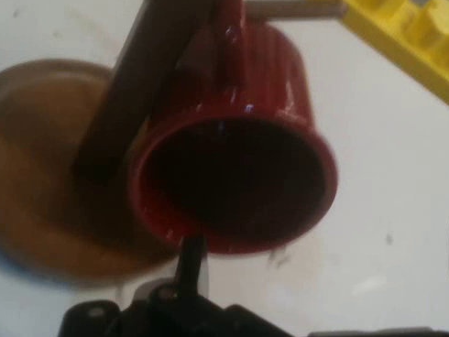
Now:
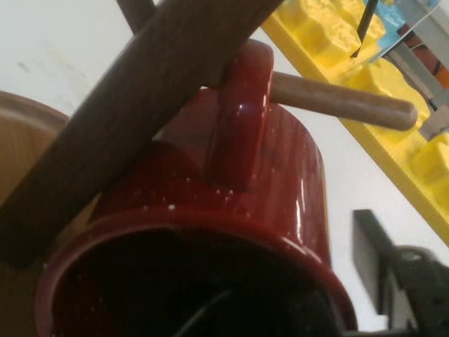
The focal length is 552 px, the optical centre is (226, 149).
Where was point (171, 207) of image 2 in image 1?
[199, 107]
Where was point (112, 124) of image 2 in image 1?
[146, 63]
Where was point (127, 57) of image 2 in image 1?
[145, 15]
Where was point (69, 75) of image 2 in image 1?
[92, 32]
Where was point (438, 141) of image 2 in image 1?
[428, 6]
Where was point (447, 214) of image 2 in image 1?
[447, 72]
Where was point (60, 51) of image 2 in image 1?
[79, 14]
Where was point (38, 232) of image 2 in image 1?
[112, 150]
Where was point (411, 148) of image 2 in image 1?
[405, 19]
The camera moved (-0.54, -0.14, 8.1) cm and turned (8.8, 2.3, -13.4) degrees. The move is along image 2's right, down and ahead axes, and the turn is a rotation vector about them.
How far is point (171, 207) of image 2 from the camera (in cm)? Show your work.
Match in image 1: (199, 107)
Lens distortion: small
Without the rotation = (199, 107) rotated by (-8.8, -2.3, 13.4) degrees = (178, 183)
Parallax in y = 183 - 207 = -24 px
Pixels from centre = 183 - 149 = 34 px
Depth = (focal length * move down - pixels from centre * move ahead) / parallax = (552 * (-0.14) - 34 * 8.1) / (-24) = (-77.28 - 275.4) / (-24) = -352.68 / (-24) = 14.7 cm
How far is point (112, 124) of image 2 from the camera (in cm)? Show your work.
Match in image 1: (146, 63)
Lens distortion: small
Without the rotation = (146, 63) rotated by (-8.8, -2.3, 13.4) degrees = (137, 129)
Parallax in x = 137 - 112 = 25 px
Pixels from centre = 137 - 226 = -89 px
Depth = (focal length * move right - pixels from centre * move ahead) / parallax = (552 * (-0.54) - (-89) * 8.1) / 25 = (-298.08 - (-720.9)) / 25 = 422.82 / 25 = 16.9 cm
